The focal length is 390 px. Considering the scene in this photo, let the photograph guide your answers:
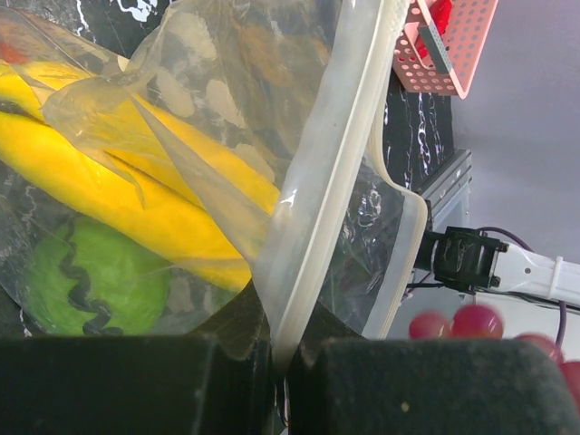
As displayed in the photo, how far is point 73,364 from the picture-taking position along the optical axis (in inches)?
1.26

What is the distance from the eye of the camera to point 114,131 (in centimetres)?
18.8

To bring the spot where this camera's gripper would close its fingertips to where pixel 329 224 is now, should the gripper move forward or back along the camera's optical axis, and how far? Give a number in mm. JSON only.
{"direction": "back", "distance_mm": 62}

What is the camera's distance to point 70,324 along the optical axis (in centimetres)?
22.5

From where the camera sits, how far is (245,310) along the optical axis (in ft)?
0.31

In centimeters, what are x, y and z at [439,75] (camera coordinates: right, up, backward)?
(18.7, 17.8, -49.4)

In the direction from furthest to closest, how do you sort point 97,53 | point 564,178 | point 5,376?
point 564,178, point 97,53, point 5,376

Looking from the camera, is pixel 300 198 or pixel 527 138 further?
pixel 527 138

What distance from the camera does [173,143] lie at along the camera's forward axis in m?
0.18

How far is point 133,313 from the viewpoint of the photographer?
0.720ft

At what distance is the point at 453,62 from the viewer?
0.54m

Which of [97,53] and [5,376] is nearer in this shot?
[5,376]

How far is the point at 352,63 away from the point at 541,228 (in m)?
0.83

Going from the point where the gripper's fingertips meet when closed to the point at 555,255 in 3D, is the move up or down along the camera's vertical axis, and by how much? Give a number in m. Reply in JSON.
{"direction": "down", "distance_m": 0.056}

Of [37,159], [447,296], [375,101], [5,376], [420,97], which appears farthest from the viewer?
[447,296]

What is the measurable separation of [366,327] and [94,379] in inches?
7.37

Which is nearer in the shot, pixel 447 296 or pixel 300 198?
pixel 300 198

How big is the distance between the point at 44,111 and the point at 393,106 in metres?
0.46

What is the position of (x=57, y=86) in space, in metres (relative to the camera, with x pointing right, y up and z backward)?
(-0.114, 0.064, -0.190)

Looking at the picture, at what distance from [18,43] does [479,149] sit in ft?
2.50

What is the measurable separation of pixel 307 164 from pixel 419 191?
602mm

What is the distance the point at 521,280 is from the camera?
49.4 centimetres

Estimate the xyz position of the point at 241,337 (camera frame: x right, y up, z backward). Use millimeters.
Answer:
(-10, -24, -77)

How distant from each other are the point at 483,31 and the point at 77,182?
55.6 cm

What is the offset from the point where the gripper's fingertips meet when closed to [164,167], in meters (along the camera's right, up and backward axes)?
(-0.059, 0.044, -0.046)

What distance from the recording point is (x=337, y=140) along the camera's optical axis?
3.43 inches

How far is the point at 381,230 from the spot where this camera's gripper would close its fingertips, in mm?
75
